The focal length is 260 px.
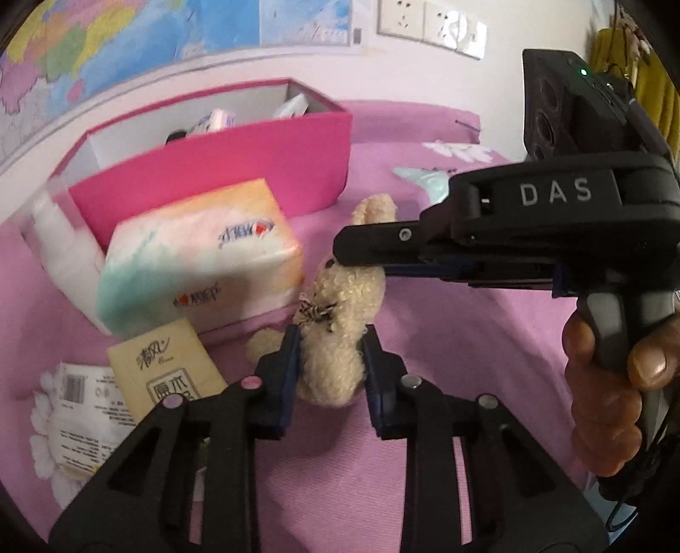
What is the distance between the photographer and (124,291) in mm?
107

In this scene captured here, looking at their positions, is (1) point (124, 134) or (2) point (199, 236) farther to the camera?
(1) point (124, 134)

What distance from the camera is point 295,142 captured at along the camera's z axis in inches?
6.97

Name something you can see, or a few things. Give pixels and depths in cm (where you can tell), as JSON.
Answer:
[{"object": "small yellow tissue pack", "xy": [166, 369], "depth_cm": 10.0}, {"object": "pink cloth", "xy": [447, 341], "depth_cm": 15.4}, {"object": "open pink box", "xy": [238, 170], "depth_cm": 17.2}, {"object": "white bottle", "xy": [63, 238]}, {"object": "beige plush bunny", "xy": [335, 352], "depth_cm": 10.4}, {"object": "large pastel tissue pack", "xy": [200, 272], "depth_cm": 12.0}]

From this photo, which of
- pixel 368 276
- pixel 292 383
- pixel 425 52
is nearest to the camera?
pixel 292 383

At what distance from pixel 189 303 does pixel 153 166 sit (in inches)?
3.85

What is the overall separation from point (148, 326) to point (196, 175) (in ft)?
0.348

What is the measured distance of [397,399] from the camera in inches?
2.87

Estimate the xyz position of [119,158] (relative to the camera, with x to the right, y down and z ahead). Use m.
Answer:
(-0.273, -0.142, 0.234)

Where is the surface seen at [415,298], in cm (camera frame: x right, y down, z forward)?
(6.0, 2.2, 17.6)

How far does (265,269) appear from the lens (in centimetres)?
13.3

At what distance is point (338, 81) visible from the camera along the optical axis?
323 mm

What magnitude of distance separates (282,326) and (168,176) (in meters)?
0.129

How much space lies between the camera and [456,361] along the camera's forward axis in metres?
0.144

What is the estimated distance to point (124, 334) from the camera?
113 millimetres

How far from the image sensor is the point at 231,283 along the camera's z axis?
12.9 cm

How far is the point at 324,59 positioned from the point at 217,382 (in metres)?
0.400

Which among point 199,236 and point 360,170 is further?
point 360,170
